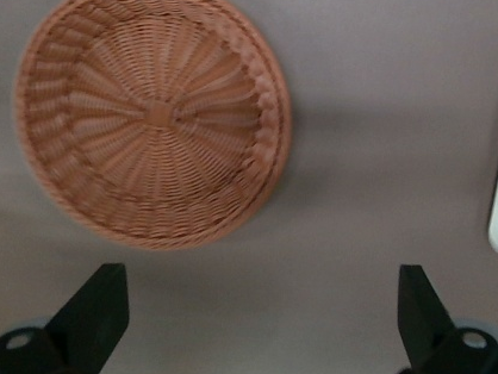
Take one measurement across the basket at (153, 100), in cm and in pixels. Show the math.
Real size ≈ 29.0 cm
Edges: (16, 112), (290, 112)
Size in the image = 290 − 16 = 274 px
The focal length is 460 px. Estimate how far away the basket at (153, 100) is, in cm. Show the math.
Depth = focal length × real size / size in the image = 460 × 29.0 / 274 = 48.7 cm
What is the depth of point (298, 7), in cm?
51.0
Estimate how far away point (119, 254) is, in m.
0.576
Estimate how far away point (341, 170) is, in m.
0.550
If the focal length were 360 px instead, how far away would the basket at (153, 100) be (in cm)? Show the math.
Depth = focal length × real size / size in the image = 360 × 29.0 / 274 = 38.1 cm
